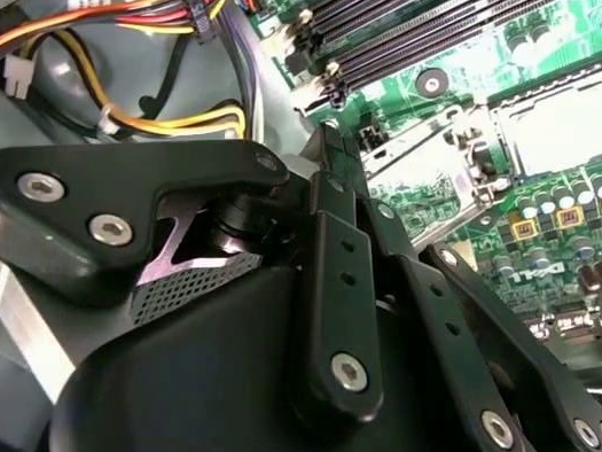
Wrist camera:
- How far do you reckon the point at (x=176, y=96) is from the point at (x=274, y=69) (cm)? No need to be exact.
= 5
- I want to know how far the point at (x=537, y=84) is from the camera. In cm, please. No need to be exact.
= 17
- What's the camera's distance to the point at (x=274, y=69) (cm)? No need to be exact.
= 18
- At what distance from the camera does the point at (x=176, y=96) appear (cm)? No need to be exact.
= 20
